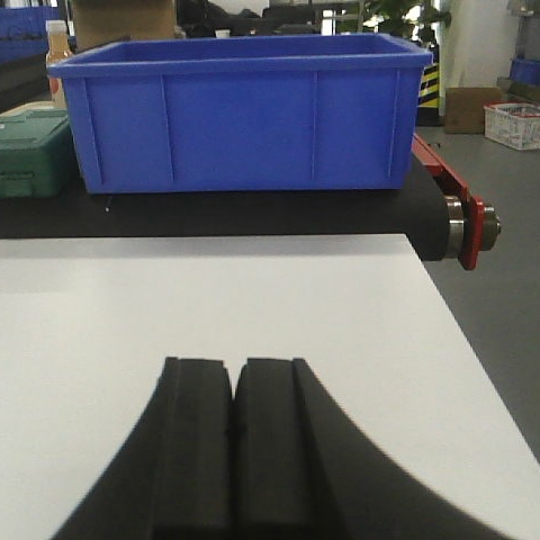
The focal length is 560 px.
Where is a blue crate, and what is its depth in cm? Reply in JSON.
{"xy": [275, 111], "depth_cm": 71.3}
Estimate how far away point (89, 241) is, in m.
0.738
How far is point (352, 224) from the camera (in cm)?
73.1
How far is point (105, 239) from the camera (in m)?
0.744
